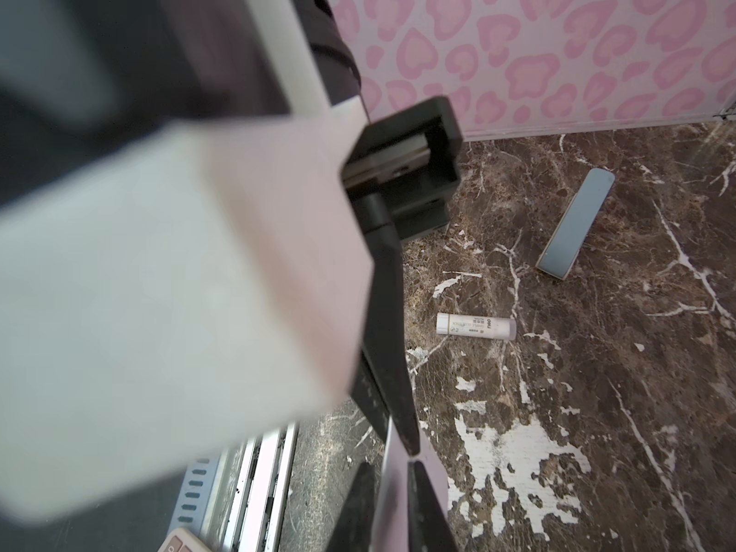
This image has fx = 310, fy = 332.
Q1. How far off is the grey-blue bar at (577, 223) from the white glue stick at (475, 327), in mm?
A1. ~183 millimeters

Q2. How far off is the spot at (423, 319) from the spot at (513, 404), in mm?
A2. ~144 millimeters

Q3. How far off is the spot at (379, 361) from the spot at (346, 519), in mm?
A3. ~39 millimeters

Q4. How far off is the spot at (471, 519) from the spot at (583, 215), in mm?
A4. ~360 millimeters

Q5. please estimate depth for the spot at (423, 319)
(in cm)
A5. Roughly 42.0 centimeters.

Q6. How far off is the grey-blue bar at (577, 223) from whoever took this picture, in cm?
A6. Around 38.0 centimeters.

